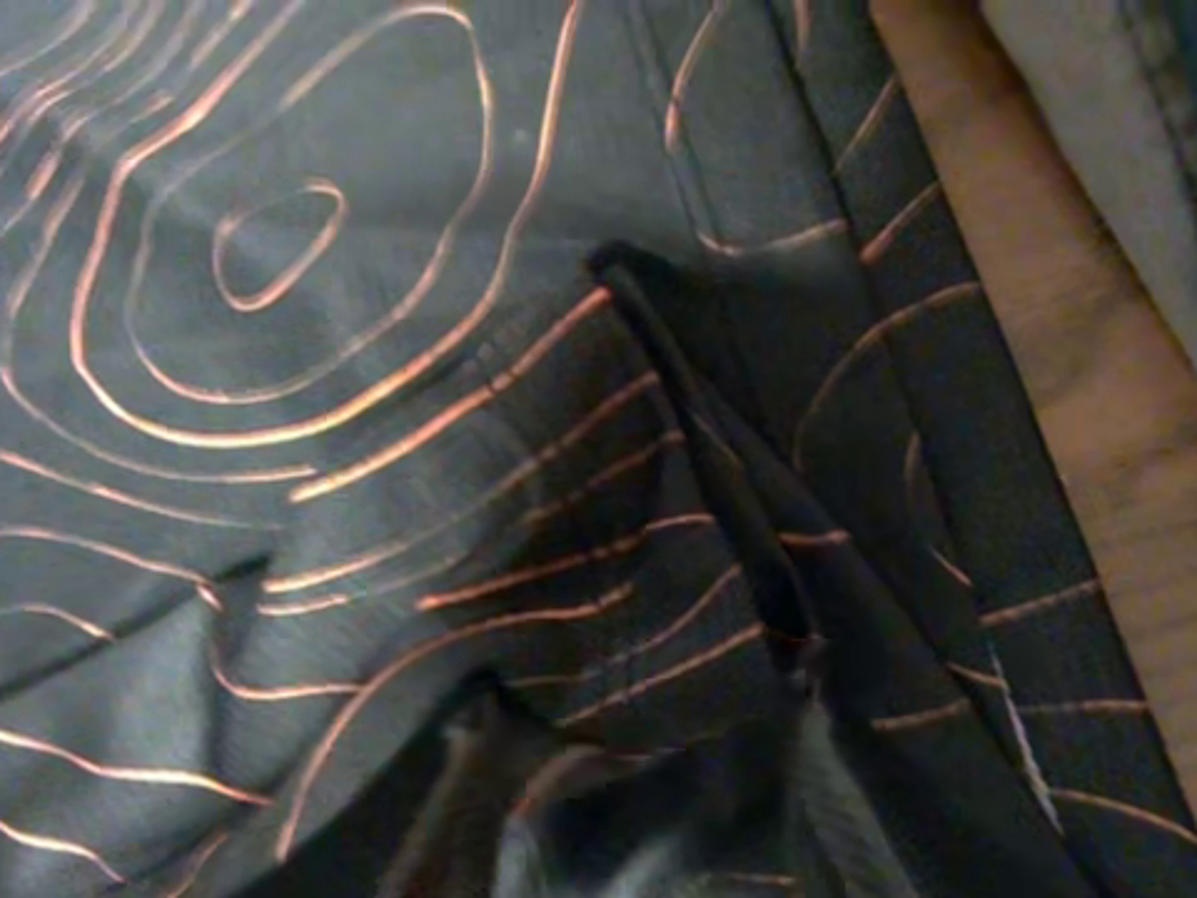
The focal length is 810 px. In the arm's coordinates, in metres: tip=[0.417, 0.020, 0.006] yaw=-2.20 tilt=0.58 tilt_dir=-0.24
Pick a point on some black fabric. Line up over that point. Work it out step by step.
Black fabric: at (472, 550)
Where the gripper would land: (655, 723)
Gap right in the image: about -0.028 m
Gap up in the image: about 0.022 m
Image right, in the arm's axes = (cos(yaw), sin(yaw)) = (cos(-2.20), sin(-2.20)) = (-0.589, -0.808)
Image up, in the arm's axes = (-sin(yaw), cos(yaw)) = (0.808, -0.589)
Move = gap right * image right + gap up * image up = -0.028 * (-0.589, -0.808) + 0.022 * (0.808, -0.589) = (0.034, 0.010) m
New position = tip + move = (0.417, 0.020) + (0.034, 0.010) = (0.451, 0.030) m
Length of the move = sqrt(0.034^2 + 0.010^2) = 0.035 m
Lined up already (within 0.02 m)? 0.035 >= 0.02, so no
